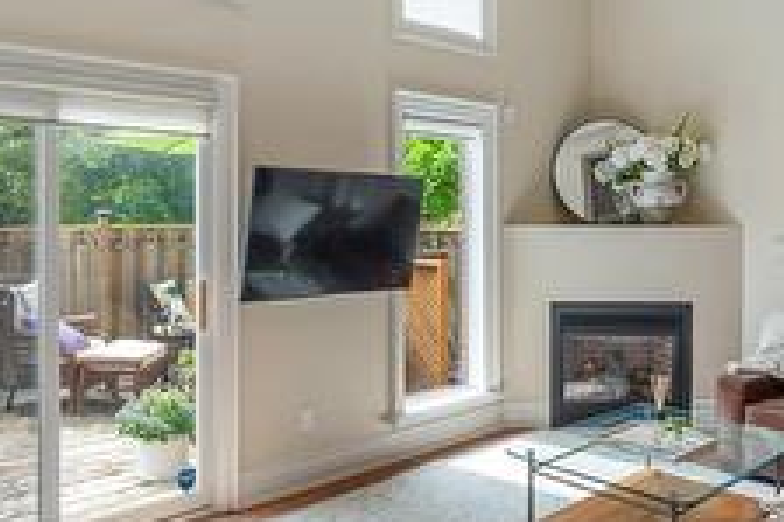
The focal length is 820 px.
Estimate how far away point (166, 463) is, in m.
3.867
